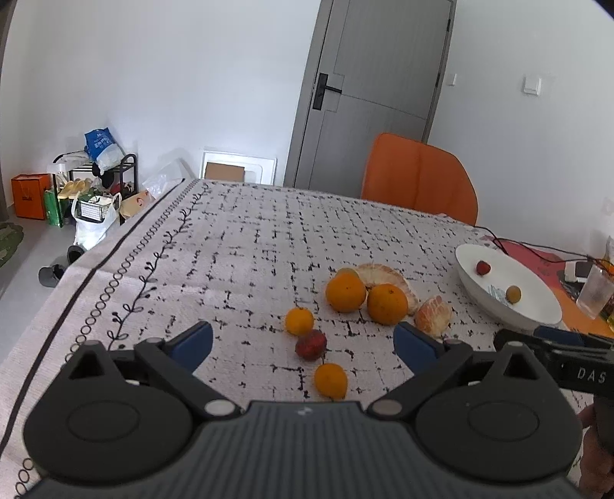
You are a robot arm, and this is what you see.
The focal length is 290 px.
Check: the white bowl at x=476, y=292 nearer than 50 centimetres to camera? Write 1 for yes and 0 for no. 1
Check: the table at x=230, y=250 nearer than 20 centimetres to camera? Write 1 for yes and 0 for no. 0
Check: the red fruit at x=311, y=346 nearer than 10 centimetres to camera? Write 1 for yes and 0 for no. 0
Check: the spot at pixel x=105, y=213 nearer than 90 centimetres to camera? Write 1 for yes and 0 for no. 0
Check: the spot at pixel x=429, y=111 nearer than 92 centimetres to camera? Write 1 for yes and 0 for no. 0
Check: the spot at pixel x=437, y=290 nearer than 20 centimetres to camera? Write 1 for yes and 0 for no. 0
